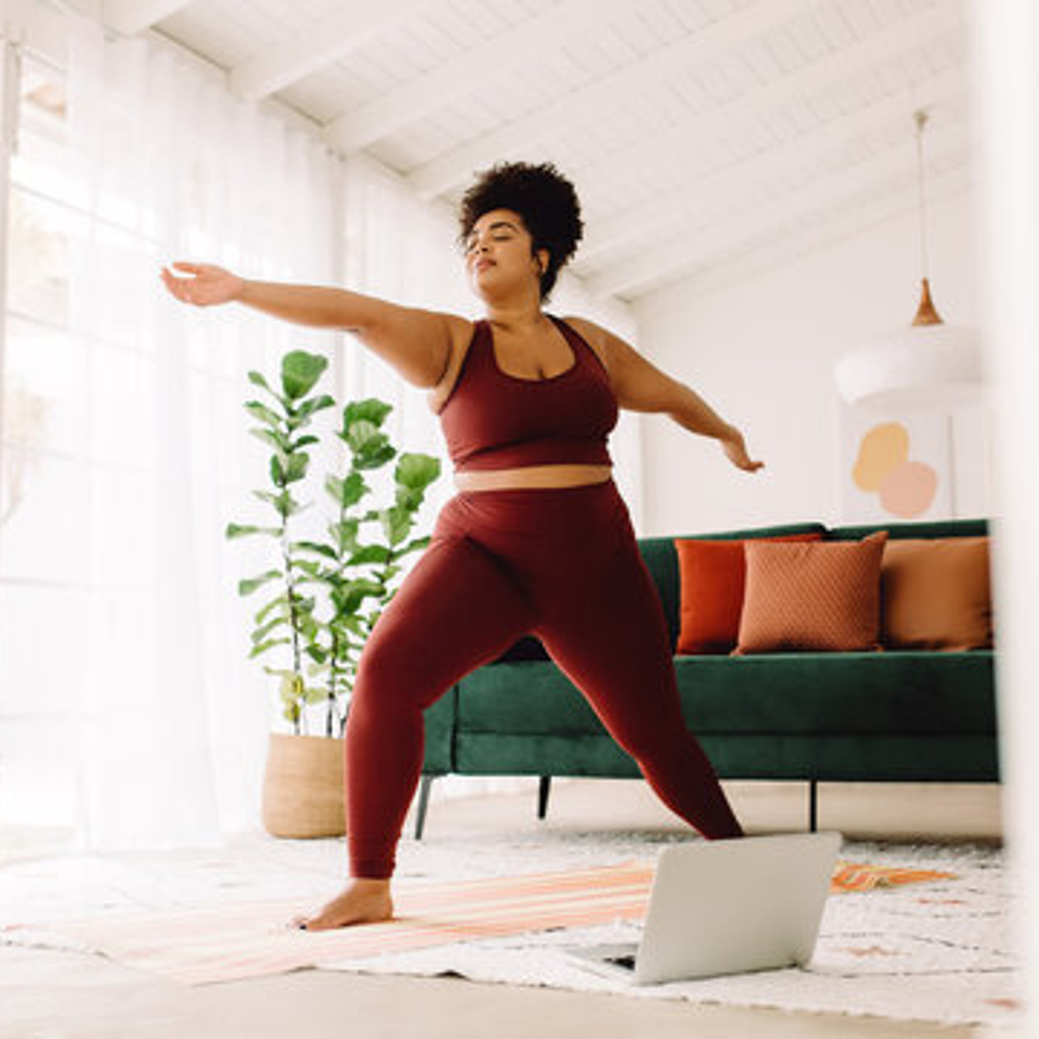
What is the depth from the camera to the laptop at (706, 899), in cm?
159.4
